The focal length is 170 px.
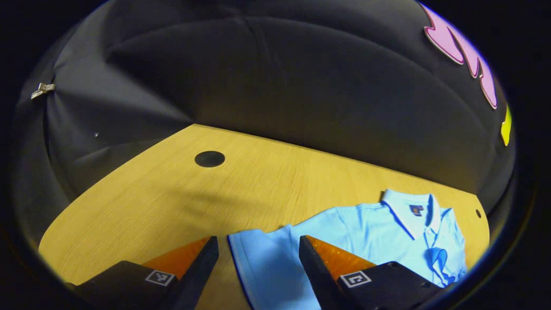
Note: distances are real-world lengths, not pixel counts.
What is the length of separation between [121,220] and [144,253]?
0.209 ft

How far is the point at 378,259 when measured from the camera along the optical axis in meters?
0.14

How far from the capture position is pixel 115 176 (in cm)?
18.5

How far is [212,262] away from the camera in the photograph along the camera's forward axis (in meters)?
0.11

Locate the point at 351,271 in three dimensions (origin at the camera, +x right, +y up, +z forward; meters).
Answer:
(0.050, -0.081, 0.074)

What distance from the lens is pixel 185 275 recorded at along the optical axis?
6.5cm

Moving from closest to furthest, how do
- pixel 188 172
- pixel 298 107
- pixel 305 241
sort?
1. pixel 305 241
2. pixel 188 172
3. pixel 298 107

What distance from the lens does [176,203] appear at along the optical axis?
18.2 cm

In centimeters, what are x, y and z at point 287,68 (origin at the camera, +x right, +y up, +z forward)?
(2.0, 14.9, 22.8)

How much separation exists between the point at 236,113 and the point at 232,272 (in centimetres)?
29.4

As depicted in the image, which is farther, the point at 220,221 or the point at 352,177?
the point at 352,177

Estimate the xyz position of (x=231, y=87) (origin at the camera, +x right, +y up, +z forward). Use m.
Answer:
(-0.074, 0.135, 0.269)

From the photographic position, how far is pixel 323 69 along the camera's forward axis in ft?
0.71

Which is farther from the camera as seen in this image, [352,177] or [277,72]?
[352,177]

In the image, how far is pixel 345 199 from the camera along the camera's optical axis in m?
0.24

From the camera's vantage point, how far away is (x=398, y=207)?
0.22 metres

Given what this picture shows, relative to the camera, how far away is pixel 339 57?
196 mm

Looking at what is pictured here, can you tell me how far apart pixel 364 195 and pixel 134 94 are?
20.04 inches

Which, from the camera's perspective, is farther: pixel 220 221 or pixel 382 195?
pixel 382 195

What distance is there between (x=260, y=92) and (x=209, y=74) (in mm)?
99

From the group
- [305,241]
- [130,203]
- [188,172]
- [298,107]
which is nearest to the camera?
[305,241]

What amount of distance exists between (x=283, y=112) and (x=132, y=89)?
339mm

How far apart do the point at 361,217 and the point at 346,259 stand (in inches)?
5.09
